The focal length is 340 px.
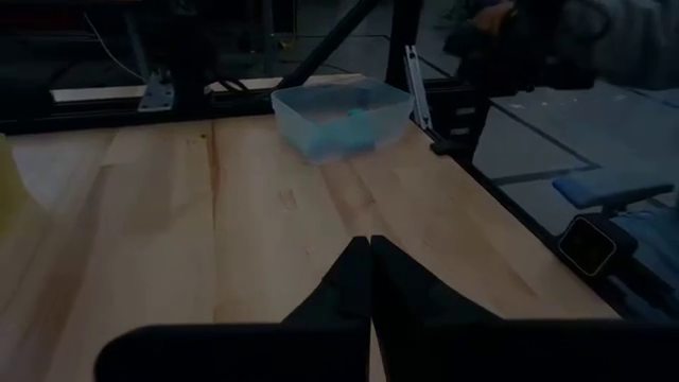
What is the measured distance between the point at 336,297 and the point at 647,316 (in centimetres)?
34.5

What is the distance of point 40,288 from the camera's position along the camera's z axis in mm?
292

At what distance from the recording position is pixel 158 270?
314 mm

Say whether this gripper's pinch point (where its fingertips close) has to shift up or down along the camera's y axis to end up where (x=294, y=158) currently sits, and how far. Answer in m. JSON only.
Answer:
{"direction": "up", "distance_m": 0.068}

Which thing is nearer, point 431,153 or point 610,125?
point 431,153

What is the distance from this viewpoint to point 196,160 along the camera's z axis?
46.4 centimetres

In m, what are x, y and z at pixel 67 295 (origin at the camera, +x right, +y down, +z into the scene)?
(-0.231, 0.085, 0.286)

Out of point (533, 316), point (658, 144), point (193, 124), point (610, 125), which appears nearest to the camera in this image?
point (533, 316)

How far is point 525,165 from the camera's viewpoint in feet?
6.957

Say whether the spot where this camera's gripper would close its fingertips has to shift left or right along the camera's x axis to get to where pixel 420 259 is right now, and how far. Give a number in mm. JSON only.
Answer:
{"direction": "right", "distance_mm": 68}

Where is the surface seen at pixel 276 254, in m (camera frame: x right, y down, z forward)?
(-0.064, 0.058, 0.336)

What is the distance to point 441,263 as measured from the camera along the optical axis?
13.22 inches

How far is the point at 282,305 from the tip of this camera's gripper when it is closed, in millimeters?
205

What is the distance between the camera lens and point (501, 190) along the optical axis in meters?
0.441

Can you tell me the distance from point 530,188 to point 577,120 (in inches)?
50.88

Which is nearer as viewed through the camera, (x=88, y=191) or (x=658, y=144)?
(x=88, y=191)

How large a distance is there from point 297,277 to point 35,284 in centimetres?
22.5

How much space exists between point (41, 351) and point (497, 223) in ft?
1.403

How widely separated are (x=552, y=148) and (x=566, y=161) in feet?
0.571

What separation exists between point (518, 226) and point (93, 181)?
505mm

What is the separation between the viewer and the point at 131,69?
251.7 cm

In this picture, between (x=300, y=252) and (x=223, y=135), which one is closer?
(x=300, y=252)

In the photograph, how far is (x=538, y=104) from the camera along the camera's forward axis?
2.959m

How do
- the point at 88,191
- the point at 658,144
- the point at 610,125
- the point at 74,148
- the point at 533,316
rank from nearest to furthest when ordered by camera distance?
the point at 533,316, the point at 88,191, the point at 74,148, the point at 658,144, the point at 610,125

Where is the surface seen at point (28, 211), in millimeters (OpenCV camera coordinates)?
(-338, 19, 367)

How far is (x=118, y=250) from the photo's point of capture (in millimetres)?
329

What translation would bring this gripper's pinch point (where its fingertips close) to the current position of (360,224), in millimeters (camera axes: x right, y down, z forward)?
(10, 14, 267)
